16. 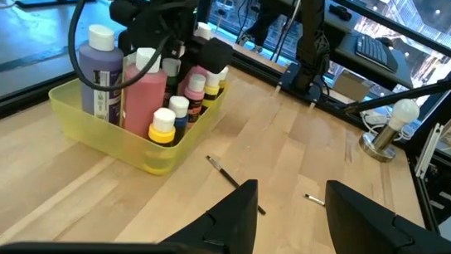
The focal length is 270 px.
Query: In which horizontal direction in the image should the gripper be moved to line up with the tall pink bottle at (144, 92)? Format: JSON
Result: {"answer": "left"}
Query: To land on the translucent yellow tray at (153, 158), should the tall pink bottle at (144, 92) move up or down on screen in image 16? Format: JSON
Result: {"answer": "down"}
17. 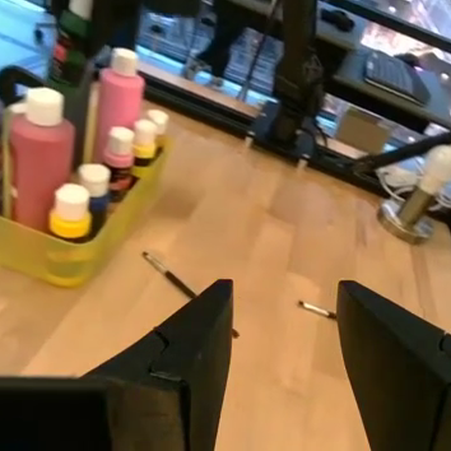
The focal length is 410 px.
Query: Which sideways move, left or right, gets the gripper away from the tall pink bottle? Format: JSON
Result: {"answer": "right"}
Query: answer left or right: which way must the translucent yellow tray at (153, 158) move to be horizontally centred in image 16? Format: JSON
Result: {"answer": "right"}
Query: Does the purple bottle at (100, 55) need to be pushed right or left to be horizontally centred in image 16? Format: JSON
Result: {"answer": "right"}
